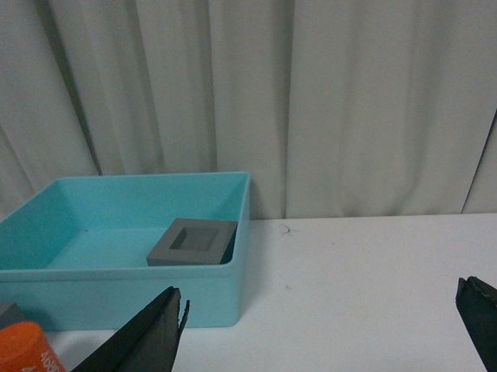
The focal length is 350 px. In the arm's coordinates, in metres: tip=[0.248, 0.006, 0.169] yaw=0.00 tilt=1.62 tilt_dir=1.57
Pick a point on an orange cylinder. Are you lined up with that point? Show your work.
Orange cylinder: pixel (31, 368)
Going straight down, the gripper lands: below the image
Gap right in the image ≈ -0.235 m
Gap up in the image ≈ 0.126 m
Image right, in the arm's axes = (cos(yaw), sin(yaw)) = (cos(0.00), sin(0.00)) = (1.000, 0.000)
Image up, in the arm's axes = (-sin(yaw), cos(yaw)) = (0.000, 1.000)
Move = gap right · image right + gap up · image up = -0.235 · (1.000, 0.000) + 0.126 · (0.000, 1.000) = (-0.235, 0.126) m
Goal = tip + move = (0.248, 0.006) + (-0.235, 0.126) = (0.013, 0.132) m
Length of the move = √((-0.235)² + 0.126²) = 0.267 m
Lined up (within 0.02 m)? 0.267 ≥ 0.02, so no
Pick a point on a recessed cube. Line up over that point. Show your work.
Recessed cube: pixel (192, 242)
Going straight down, the gripper lands: below the image
Gap right in the image ≈ -0.128 m
Gap up in the image ≈ 0.303 m
Image right, in the arm's axes = (cos(yaw), sin(yaw)) = (cos(0.00), sin(0.00)) = (1.000, 0.000)
Image up, in the arm's axes = (-sin(yaw), cos(yaw)) = (0.000, 1.000)
Move = gap right · image right + gap up · image up = -0.128 · (1.000, 0.000) + 0.303 · (0.000, 1.000) = (-0.128, 0.303) m
Goal = tip + move = (0.248, 0.006) + (-0.128, 0.303) = (0.120, 0.309) m
Length of the move = √((-0.128)² + 0.303²) = 0.329 m
Lined up before the move (within 0.02 m)? 0.329 ≥ 0.02, so no
